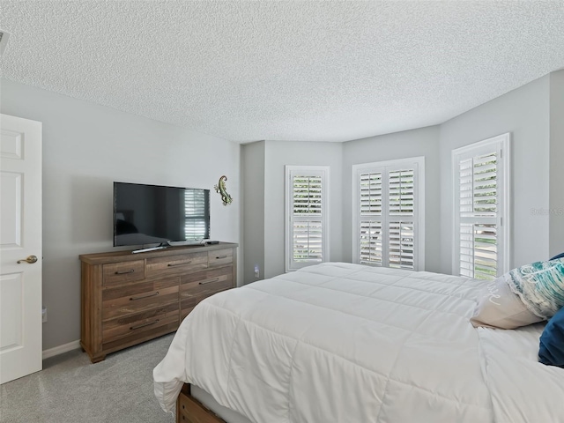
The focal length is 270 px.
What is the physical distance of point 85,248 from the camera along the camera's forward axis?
286 centimetres

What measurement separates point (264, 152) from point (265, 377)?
3.55m

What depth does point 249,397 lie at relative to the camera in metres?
1.34

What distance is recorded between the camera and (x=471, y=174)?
308 centimetres

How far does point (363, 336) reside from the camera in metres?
1.19

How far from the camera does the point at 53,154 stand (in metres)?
2.64

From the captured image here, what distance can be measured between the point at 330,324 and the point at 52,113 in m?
3.17

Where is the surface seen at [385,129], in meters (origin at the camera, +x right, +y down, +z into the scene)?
(1.44, -1.15, 3.80)

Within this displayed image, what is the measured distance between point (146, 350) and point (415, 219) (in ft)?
12.0

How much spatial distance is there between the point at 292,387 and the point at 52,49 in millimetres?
2708

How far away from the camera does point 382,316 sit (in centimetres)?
140

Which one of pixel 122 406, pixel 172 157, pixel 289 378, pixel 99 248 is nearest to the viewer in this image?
pixel 289 378

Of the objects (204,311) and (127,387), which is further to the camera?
(127,387)

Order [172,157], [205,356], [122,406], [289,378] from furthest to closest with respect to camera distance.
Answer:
1. [172,157]
2. [122,406]
3. [205,356]
4. [289,378]

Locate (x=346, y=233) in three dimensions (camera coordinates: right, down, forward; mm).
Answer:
(1053, 365, 4430)

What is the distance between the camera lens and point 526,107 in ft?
8.08

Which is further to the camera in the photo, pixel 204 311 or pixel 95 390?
pixel 95 390

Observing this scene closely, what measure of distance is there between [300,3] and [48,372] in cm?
339

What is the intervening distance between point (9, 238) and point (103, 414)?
160 cm

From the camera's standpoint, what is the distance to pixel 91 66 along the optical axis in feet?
7.20

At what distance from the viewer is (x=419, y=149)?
381 centimetres

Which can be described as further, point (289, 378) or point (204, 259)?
point (204, 259)

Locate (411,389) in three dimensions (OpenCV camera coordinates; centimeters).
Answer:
(45, 62, 95)
